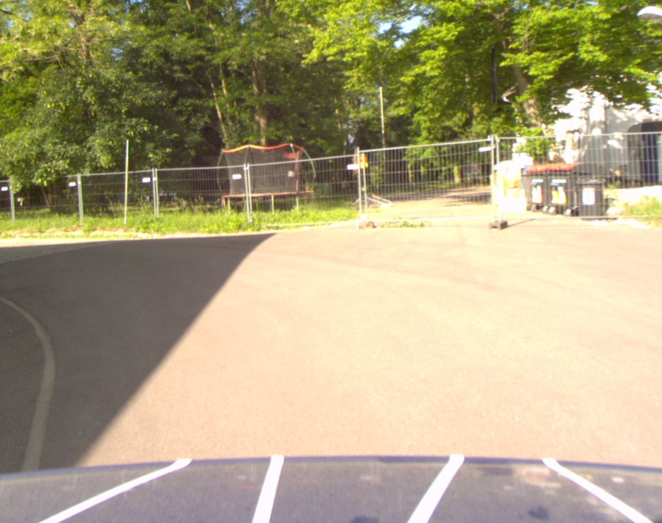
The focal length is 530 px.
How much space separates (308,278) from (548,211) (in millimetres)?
9715

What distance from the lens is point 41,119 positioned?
17.1 m

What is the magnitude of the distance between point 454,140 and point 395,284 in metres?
40.2

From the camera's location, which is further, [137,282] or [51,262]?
[51,262]

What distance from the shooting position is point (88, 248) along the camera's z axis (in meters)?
13.4

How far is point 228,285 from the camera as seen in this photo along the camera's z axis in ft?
26.2

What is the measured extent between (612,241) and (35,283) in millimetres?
11582

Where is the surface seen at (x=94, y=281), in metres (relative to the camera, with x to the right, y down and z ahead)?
(-4.13, 0.34, 8.90)

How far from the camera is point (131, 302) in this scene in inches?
289

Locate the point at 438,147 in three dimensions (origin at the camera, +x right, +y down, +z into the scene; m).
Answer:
(9.12, -10.14, 46.88)

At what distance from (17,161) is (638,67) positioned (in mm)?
19566

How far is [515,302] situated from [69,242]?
13.6 m

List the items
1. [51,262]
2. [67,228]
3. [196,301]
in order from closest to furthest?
[196,301] < [51,262] < [67,228]

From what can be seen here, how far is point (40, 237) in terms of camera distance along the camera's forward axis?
1762cm

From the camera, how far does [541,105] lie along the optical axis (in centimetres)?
1889

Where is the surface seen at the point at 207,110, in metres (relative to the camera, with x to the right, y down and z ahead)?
(-8.33, -10.00, 33.56)

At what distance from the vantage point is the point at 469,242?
12.2 m

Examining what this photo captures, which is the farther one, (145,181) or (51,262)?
(145,181)

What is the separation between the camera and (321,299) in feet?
24.0

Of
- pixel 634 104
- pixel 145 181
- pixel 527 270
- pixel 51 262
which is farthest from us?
pixel 145 181

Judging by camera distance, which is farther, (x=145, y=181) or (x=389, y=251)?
(x=145, y=181)

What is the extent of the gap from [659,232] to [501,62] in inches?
346

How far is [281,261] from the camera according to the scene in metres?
10.6
